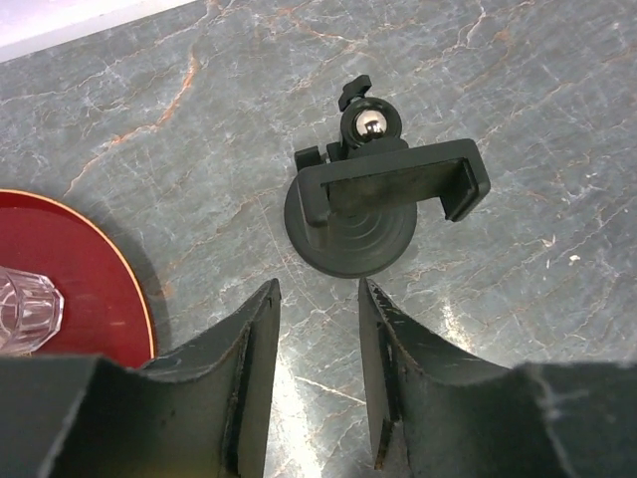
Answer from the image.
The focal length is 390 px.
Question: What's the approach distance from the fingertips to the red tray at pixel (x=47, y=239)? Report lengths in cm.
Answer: 13.7

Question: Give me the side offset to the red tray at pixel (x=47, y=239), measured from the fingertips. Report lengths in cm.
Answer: 24.2 to the left

